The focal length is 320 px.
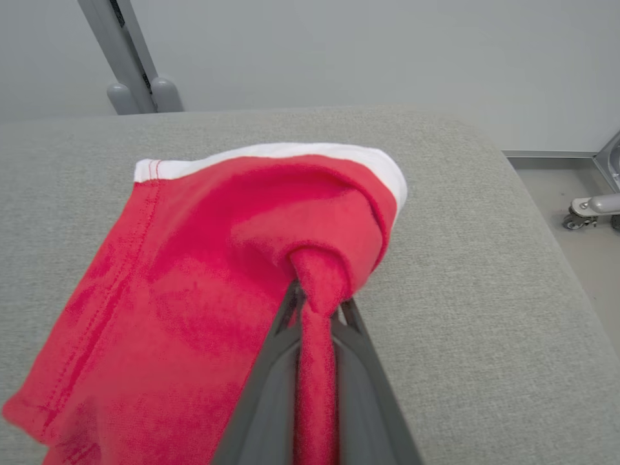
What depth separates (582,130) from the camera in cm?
69.7

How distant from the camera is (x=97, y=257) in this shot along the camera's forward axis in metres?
0.188

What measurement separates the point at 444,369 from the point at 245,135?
0.236 meters

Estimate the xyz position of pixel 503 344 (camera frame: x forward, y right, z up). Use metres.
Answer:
(0.179, 0.111, -0.064)

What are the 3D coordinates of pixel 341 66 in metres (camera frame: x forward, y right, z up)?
(0.538, 0.053, 0.282)

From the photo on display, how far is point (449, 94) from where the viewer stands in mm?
599

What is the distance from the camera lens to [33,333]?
0.168 m

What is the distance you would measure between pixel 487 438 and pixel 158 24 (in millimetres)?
596

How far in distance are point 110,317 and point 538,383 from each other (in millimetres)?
235

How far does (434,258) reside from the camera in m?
0.210

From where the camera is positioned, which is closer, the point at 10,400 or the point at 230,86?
the point at 10,400

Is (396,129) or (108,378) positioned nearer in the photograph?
(108,378)

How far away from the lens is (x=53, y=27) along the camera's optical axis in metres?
0.431

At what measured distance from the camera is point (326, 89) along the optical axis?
569 mm

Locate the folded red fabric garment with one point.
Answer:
(184, 277)

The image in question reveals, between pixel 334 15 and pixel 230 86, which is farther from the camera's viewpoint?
pixel 230 86

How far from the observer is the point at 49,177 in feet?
0.792

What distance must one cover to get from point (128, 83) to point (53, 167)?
0.345 meters
